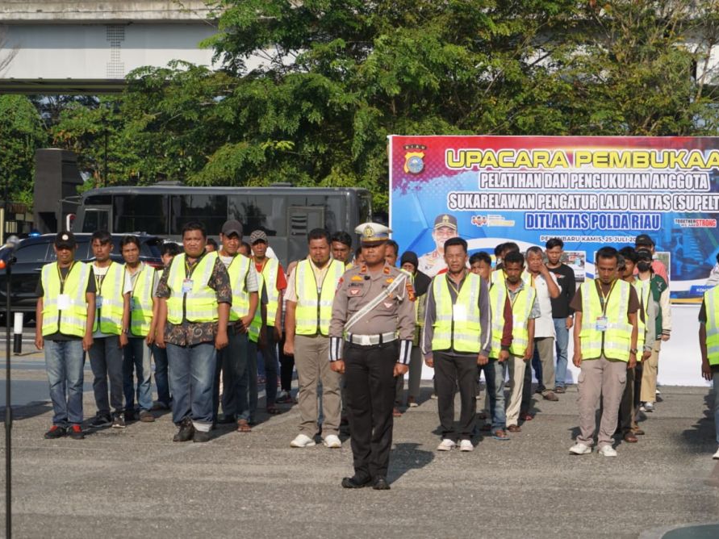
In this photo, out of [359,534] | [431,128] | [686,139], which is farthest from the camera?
[431,128]

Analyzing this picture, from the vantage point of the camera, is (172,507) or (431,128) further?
(431,128)

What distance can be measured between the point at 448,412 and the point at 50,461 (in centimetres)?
341

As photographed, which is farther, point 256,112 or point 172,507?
point 256,112

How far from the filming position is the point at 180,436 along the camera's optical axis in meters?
11.0

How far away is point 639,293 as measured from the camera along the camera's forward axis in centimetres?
1223

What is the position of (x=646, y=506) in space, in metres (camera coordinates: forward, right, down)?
(8.57, 2.00, 1.65)

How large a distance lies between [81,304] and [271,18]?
1924cm

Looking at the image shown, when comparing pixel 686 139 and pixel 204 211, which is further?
pixel 204 211

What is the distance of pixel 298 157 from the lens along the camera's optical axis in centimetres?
2969

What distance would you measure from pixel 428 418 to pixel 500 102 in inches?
700

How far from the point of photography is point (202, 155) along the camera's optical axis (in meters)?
30.5

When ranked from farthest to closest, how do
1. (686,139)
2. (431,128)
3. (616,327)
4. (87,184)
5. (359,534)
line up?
1. (87,184)
2. (431,128)
3. (686,139)
4. (616,327)
5. (359,534)

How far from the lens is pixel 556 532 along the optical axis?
7.71m

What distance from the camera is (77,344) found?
11.2m

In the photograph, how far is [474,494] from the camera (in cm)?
890

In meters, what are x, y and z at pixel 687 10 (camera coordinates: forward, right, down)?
(30.37, 8.09, -6.38)

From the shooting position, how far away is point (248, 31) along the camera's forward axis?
2949 cm

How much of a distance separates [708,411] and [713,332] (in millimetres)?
3166

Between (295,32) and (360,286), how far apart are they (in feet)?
67.8

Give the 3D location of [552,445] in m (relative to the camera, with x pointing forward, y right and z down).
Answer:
(11.27, 1.77, 1.61)

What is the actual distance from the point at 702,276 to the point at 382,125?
12.1m

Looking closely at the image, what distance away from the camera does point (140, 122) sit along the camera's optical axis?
30064 millimetres
